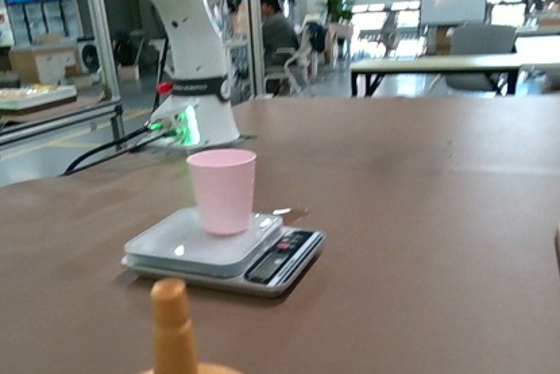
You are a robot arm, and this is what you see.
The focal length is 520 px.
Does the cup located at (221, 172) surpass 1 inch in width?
yes
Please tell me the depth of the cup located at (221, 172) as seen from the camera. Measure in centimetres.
Maybe 54.9 centimetres.
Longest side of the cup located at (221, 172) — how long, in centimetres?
Maybe 9.9 centimetres.
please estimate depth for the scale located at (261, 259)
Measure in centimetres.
Around 56.2 centimetres.
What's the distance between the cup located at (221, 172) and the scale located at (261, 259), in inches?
That's roughly 4.0 inches.
